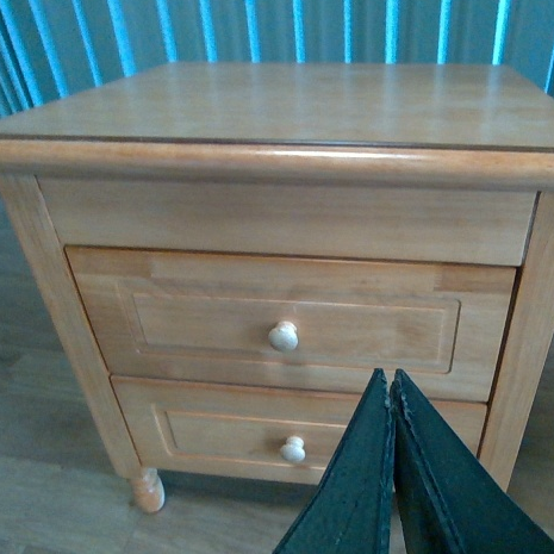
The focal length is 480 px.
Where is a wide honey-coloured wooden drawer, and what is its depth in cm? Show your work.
Location: (173, 315)
Edges: (87, 311), (502, 335)
Apparent size = √((502 − 87)² + (335 − 311)²) = 416 px
Real size ≈ 36.9 cm
Depth = focal length × real size ÷ apparent size = 480 × 36.9 ÷ 416 = 42.6 cm
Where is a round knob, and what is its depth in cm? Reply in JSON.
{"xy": [284, 338], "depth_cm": 39.6}
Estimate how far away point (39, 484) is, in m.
0.67
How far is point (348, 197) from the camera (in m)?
0.34
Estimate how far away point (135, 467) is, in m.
0.56
